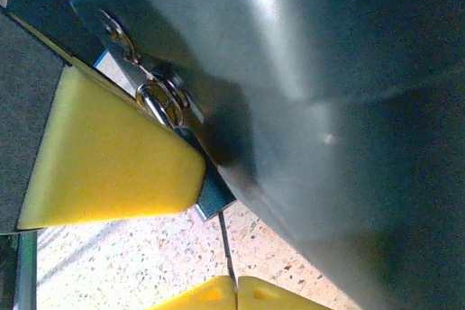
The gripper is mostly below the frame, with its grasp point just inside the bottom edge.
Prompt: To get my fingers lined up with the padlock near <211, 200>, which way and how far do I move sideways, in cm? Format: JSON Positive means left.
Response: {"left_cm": 0.7}

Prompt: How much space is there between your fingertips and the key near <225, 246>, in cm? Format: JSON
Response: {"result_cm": 8.0}

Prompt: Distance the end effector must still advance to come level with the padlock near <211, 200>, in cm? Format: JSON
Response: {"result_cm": 1.0}

